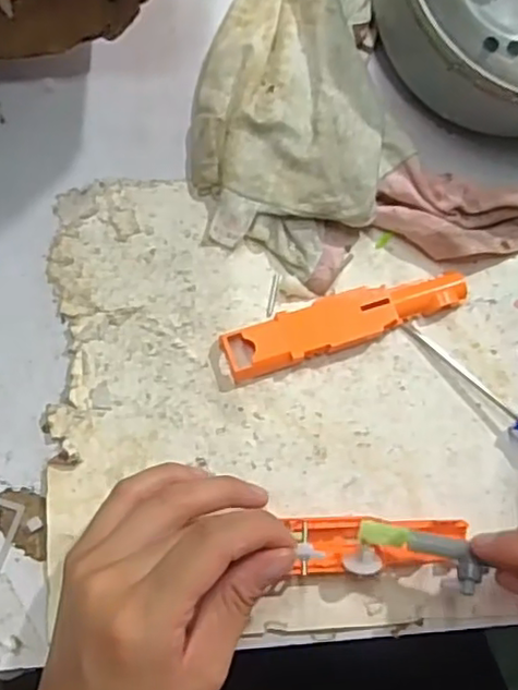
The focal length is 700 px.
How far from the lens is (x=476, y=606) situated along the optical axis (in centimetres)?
30.8

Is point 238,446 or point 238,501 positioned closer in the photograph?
point 238,501

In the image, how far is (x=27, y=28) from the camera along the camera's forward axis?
0.328 m

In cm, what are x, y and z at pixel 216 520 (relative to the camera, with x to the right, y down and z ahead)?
(-1.5, 6.1, 23.5)

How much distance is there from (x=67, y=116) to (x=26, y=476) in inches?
6.75

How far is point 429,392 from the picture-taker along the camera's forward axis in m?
0.331

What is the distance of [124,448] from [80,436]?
0.020 meters

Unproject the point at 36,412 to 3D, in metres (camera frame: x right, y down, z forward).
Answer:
(-0.099, 0.031, 0.303)

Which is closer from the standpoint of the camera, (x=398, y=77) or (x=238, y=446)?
(x=238, y=446)

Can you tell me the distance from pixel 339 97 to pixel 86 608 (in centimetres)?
24.6

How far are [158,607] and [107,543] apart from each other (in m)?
0.040

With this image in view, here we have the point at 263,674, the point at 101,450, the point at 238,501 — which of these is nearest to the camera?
the point at 238,501

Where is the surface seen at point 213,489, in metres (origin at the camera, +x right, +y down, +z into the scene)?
(-0.018, 0.058, 0.269)

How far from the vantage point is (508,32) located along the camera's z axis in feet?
1.131

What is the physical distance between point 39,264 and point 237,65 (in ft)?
0.437

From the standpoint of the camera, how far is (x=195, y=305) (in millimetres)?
326

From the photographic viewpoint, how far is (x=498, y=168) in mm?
364

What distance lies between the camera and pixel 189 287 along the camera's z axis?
32.8 cm

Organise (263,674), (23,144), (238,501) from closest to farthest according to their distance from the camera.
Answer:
(238,501), (23,144), (263,674)

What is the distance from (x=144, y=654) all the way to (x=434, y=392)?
183mm

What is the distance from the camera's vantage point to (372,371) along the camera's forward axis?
1.082 feet

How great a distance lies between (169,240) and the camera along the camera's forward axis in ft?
1.091

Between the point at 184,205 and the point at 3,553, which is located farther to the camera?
the point at 184,205
